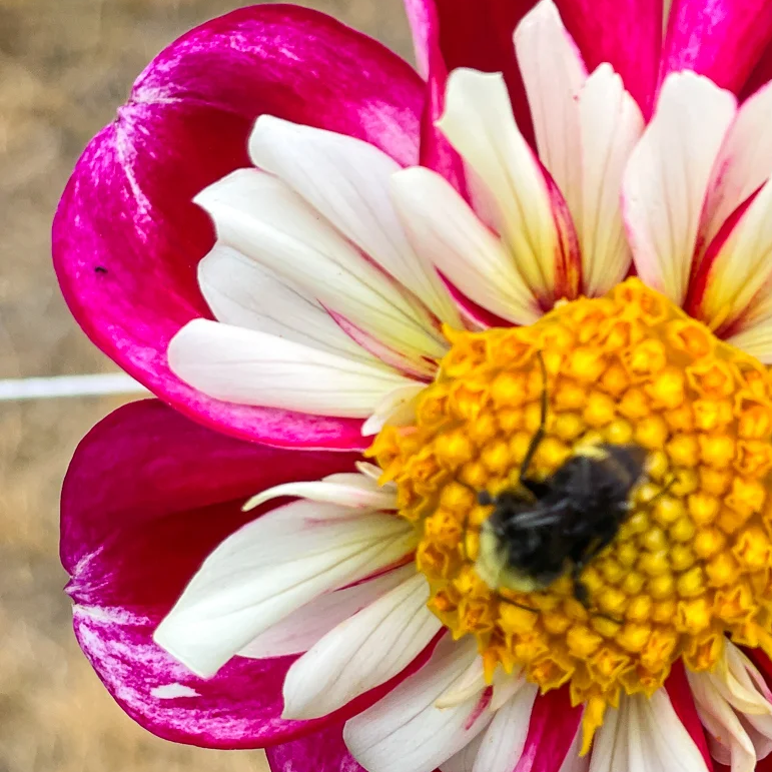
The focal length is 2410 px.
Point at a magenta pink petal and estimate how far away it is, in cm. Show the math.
Position in the image: (190, 151)
Edges: (116, 359), (307, 11)
Apparent size = √((307 - 116)² + (359 - 11)²) = 397 px
Actual size ≈ 2.9 cm
Depth = focal length · actual size / apparent size = 2410 · 2.9 / 397 = 17.6 cm
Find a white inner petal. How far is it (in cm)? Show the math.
Position in the image: (579, 138)
Edges: (544, 2), (615, 284)
Apparent size = √((615 - 544)² + (284 - 2)²) = 291 px
Actual size ≈ 2.1 cm
Depth = focal length · actual size / apparent size = 2410 · 2.1 / 291 = 17.4 cm
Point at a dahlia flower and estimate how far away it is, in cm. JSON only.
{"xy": [591, 325], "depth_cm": 17.5}
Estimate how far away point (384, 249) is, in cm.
17.5
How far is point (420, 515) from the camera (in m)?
0.179
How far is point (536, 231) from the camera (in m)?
0.175
